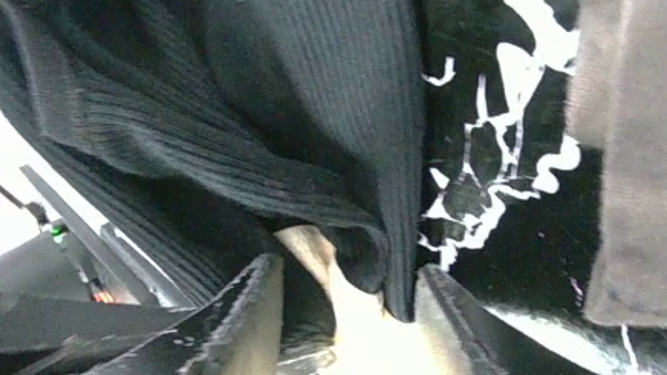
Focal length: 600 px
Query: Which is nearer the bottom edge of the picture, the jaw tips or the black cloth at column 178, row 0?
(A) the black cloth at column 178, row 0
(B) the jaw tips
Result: B
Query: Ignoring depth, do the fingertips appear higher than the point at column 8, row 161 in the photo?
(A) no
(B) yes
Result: A
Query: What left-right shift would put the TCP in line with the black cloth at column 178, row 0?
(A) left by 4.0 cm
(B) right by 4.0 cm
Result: A
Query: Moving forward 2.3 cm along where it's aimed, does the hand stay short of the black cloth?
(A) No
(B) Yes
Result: B
